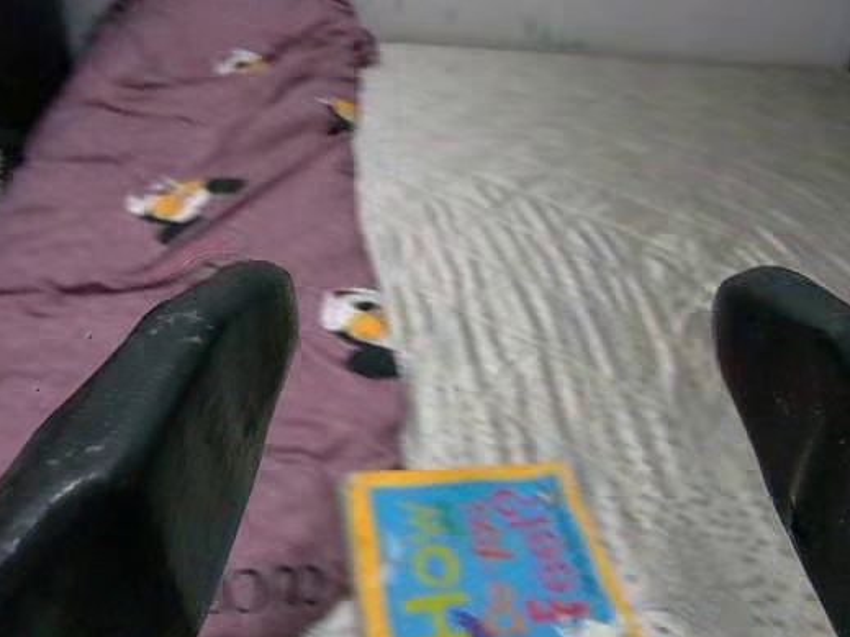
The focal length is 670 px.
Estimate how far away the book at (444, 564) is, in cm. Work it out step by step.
Physical span ≈ 18.0 cm
Opposite edges: (352, 569), (602, 557)
Span in the image = √((602 − 352)² + (569 − 557)²) = 250 px
Distance = focal length × physical span ÷ span in the image = 670 × 18.0 ÷ 250 = 48.2 cm
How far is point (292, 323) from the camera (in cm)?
10.4
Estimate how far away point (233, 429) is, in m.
0.079
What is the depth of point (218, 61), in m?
1.106
